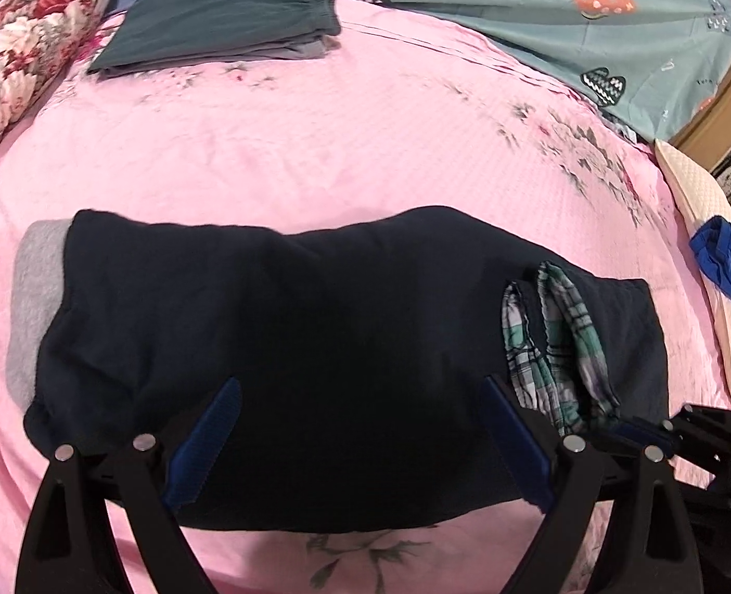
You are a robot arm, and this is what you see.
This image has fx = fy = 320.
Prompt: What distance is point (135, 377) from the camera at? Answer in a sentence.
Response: From the lens, point (135, 377) is about 10.7 cm away.

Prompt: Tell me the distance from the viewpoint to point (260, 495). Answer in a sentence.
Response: The z-distance from the camera to point (260, 495) is 10.6 cm.

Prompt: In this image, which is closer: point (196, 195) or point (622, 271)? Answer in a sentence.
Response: Of the two, point (196, 195) and point (622, 271), the one nearest the camera is point (196, 195).

